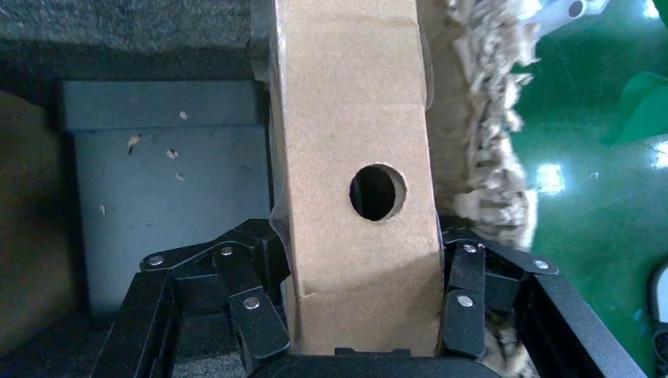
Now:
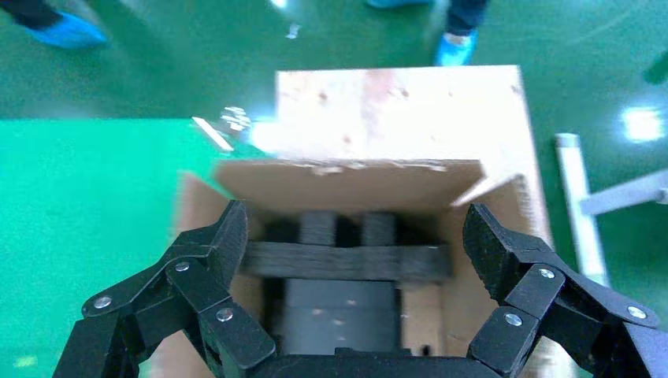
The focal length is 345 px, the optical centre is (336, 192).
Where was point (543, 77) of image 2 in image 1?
out of view
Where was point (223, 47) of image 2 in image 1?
out of view
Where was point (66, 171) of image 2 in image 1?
out of view
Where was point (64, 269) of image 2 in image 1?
out of view
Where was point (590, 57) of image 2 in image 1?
out of view
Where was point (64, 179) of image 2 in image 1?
out of view
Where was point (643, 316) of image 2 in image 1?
on the gripper
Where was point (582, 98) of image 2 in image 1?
out of view
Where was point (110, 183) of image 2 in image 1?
out of view
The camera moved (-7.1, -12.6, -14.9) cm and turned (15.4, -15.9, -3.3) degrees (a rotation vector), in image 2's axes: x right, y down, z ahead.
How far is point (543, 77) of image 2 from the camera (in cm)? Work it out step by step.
Match in image 1: out of view, so can't triangulate
Depth ≈ 116.0 cm
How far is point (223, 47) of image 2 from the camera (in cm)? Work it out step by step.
Match in image 1: out of view, so can't triangulate
Depth ≈ 121.5 cm
